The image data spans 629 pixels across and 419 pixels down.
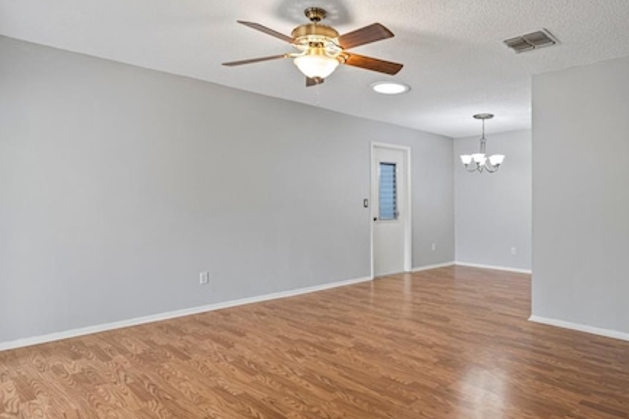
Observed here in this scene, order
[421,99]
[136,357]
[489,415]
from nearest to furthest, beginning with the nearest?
[489,415]
[136,357]
[421,99]

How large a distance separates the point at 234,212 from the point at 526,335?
11.0 feet

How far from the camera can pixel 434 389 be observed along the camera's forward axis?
95.7 inches

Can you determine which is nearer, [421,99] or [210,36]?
[210,36]

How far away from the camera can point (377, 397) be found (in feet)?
7.80

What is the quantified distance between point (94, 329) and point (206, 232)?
1.33 metres

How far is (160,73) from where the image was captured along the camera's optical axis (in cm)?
430

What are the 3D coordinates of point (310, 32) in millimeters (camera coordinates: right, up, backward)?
(-5, 1129, -2572)

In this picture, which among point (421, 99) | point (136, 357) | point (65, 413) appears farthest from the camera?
point (421, 99)

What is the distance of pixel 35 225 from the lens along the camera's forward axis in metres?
3.72

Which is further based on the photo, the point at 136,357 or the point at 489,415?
the point at 136,357

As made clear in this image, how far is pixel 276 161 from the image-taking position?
515 centimetres

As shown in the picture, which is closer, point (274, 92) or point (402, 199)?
point (274, 92)

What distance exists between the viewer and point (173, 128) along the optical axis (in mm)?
4383

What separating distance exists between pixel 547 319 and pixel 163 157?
4.18 m

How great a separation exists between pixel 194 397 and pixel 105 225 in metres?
2.14

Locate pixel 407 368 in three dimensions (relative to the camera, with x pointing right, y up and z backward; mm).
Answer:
(675, -1127, -2763)

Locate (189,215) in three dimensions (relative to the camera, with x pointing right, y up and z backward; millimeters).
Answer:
(-1286, -59, -4492)

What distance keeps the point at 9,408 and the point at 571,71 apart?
16.1ft

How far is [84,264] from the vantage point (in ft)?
12.9

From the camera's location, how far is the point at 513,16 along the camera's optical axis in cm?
261

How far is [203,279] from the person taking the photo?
181 inches

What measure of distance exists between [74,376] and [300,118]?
3641 millimetres
